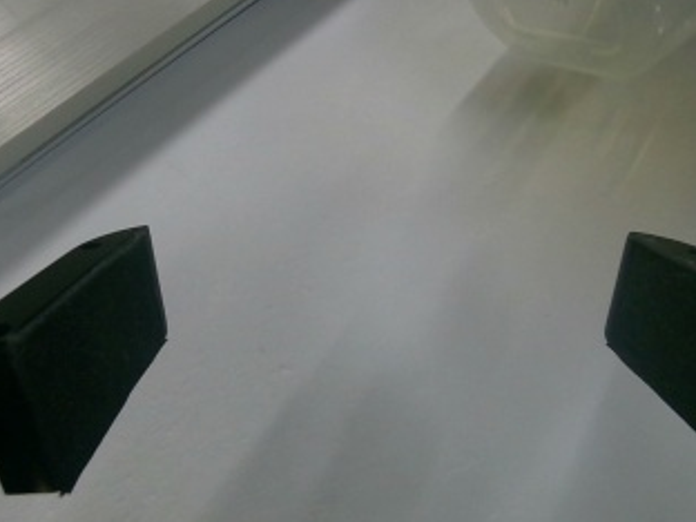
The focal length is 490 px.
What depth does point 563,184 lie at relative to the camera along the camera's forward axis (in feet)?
0.585

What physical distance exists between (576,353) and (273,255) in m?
0.103

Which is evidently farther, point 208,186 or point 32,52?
point 32,52

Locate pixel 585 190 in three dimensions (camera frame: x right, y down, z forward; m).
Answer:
(0.087, -0.026, 0.176)

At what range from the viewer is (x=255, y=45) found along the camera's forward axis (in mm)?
236

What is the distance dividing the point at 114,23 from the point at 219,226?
0.128 m

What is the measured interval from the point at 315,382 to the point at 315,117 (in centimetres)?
11.6

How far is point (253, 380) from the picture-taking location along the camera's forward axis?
146 mm

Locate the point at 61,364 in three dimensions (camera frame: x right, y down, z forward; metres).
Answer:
(-0.041, 0.015, 0.069)

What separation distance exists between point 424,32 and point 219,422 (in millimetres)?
197

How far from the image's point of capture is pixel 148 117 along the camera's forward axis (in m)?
0.213

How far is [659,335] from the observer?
0.256ft

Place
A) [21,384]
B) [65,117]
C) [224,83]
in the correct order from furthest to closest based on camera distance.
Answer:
[224,83]
[65,117]
[21,384]

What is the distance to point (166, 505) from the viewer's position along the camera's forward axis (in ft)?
0.425

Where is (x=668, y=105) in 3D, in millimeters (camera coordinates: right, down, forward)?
(132, -64, 196)

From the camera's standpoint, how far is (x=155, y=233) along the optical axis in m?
0.179

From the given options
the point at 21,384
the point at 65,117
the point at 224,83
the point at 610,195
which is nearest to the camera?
the point at 21,384

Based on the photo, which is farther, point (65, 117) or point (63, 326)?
point (65, 117)

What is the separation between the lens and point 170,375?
149 mm

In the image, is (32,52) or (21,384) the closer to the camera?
(21,384)

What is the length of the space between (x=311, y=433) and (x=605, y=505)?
7.9cm

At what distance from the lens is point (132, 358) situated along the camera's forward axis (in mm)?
85

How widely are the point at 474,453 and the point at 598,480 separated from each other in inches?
1.27
